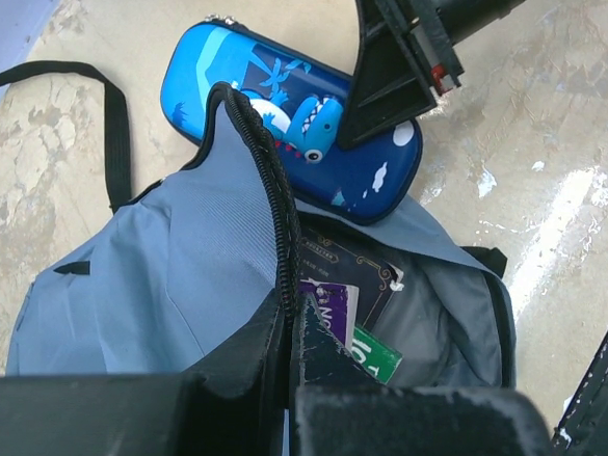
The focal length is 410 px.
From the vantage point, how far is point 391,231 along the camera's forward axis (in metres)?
0.329

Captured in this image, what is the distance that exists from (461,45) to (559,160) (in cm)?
14.4

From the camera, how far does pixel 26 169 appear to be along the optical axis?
19.17 inches

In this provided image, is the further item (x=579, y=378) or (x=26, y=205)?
(x=26, y=205)

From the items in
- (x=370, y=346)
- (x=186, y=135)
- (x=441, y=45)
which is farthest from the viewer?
(x=186, y=135)

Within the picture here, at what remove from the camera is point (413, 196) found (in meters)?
0.377

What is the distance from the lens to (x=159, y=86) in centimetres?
46.2

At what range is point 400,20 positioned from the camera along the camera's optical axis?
0.245 metres

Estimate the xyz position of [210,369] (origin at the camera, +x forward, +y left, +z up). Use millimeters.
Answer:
(77, 18, -27)

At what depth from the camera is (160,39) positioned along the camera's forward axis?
1.550ft

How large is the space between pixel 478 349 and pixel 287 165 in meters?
0.209

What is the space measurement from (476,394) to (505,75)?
0.417 meters

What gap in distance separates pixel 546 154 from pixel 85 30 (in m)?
0.535

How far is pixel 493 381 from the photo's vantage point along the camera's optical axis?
1.013 ft

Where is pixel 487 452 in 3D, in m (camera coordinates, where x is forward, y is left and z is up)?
(0.030, -0.014, -0.017)

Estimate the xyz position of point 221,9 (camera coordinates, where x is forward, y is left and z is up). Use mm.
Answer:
(460, 93, 247)

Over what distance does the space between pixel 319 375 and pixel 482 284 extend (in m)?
0.276

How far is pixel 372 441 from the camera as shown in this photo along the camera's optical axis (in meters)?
0.030

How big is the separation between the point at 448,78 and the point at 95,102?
407 millimetres

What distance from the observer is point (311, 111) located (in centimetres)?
31.3

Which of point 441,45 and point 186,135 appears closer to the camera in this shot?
point 441,45

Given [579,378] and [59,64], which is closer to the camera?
[579,378]

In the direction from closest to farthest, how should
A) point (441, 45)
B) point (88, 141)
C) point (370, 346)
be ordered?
point (441, 45), point (370, 346), point (88, 141)
